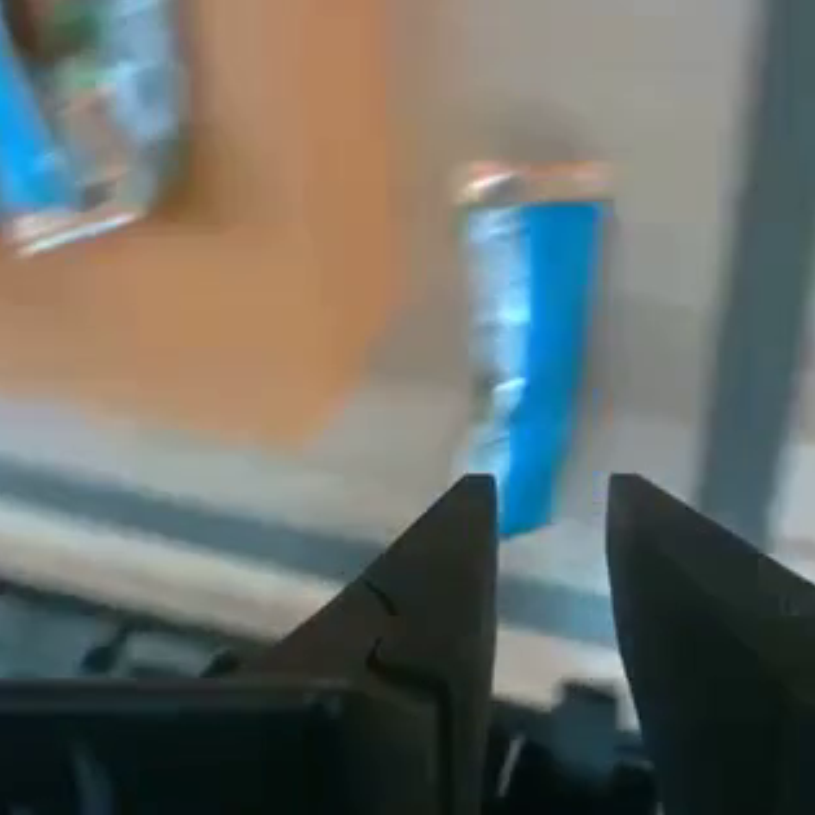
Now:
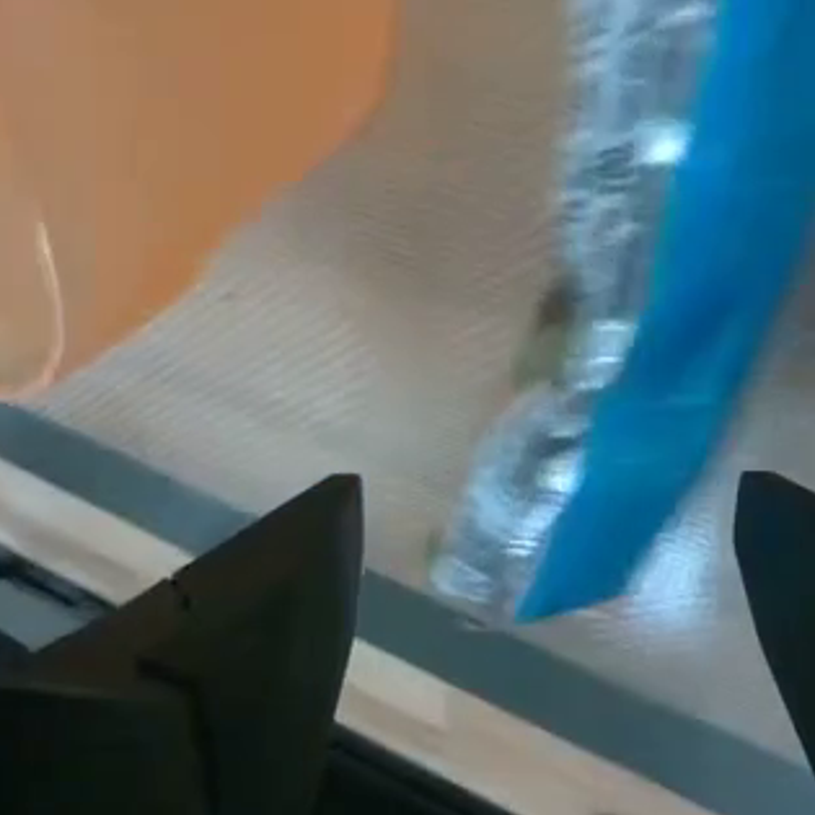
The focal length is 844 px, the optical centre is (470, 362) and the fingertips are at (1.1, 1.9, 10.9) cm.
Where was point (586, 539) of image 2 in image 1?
[521, 492]
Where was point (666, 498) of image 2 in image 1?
[551, 469]
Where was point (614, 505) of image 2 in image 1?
[530, 473]
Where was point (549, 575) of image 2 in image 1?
[501, 511]
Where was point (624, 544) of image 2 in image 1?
[539, 496]
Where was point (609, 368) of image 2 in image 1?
[515, 400]
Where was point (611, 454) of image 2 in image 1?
[523, 445]
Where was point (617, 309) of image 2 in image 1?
[513, 377]
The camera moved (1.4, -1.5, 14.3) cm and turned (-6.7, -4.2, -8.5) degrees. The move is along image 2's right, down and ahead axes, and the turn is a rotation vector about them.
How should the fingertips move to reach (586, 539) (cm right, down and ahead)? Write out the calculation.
In image 1: (521, 492)
Lens distortion: small
Without the rotation = (521, 492) rotated by (6.7, 4.2, 8.5) degrees = (570, 404)
Parallax in y = 404 − 539 = -135 px
Pixels from centre = 404 − 362 = 42 px
Depth = (focal length × move down − pixels from centre × move ahead) ÷ parallax = (844 × (-1.5) − 42 × 14.3) ÷ (-135) = (-1266 − 600.6) ÷ (-135) = -1866.6 ÷ (-135) = 13.8 cm
Right of the camera = (x − centre x) × depth ÷ focal length = (586 − 470) × 13.8 ÷ 844 = 1.9 cm
Down from the camera = (y − centre y) × depth ÷ focal length = (539 − 362) × 13.8 ÷ 844 = 2.9 cm
Offset = (right, down, depth) − fingertips = (1.9, 2.9, 13.8) − (1.1, 1.9, 10.9) = (0.8, 1.0, 2.9) cm
Between the fingers? no
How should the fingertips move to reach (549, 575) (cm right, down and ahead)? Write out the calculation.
In image 1: (501, 511)
Lens distortion: small
Without the rotation = (501, 511) rotated by (6.7, 4.2, 8.5) degrees = (547, 419)
Parallax in y = 419 − 575 = -156 px
Pixels from centre = 419 − 362 = 57 px
Depth = (focal length × move down − pixels from centre × move ahead) ÷ parallax = (844 × (-1.5) − 57 × 14.3) ÷ (-156) = (-1266 − 815.1) ÷ (-156) = -2081.1 ÷ (-156) = 13.3 cm
Right of the camera = (x − centre x) × depth ÷ focal length = (549 − 470) × 13.3 ÷ 844 = 1.2 cm
Down from the camera = (y − centre y) × depth ÷ focal length = (575 − 362) × 13.3 ÷ 844 = 3.4 cm
Offset = (right, down, depth) − fingertips = (1.2, 3.4, 13.3) − (1.1, 1.9, 10.9) = (0.1, 1.5, 2.4) cm
Between the fingers? no
